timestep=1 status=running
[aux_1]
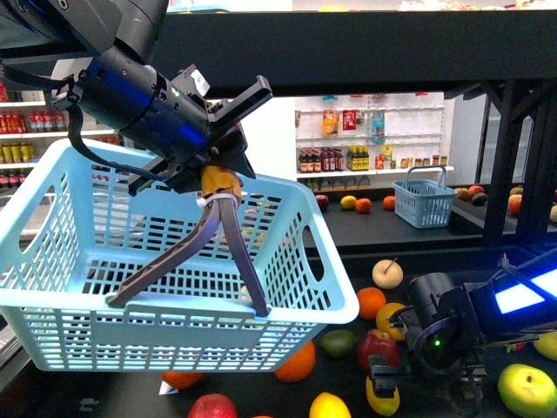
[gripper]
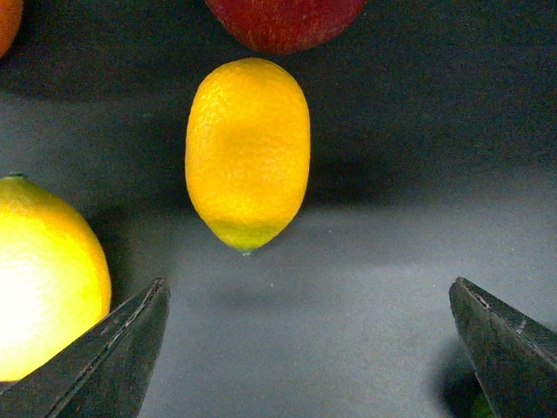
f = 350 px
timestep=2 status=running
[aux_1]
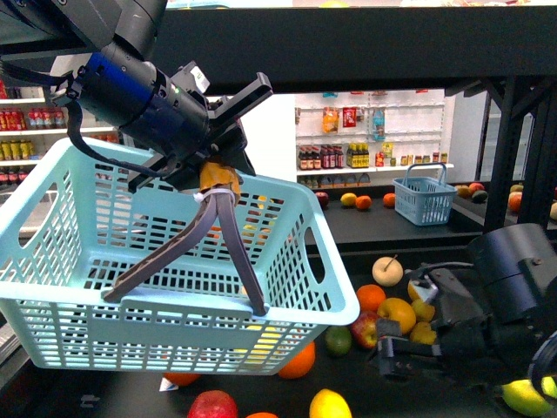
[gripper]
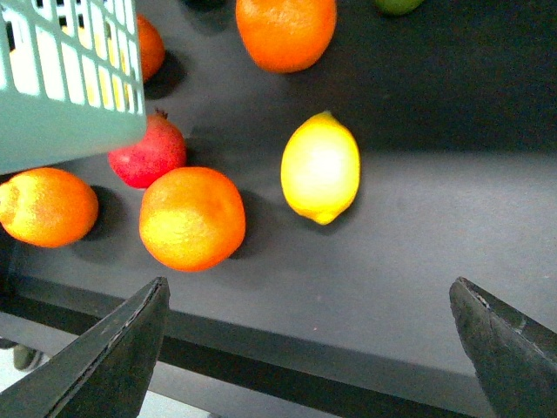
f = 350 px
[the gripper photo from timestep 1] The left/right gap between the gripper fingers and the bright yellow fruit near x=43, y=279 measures 0.092 m left.
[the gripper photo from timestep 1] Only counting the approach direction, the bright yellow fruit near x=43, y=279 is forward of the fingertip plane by 0.019 m.
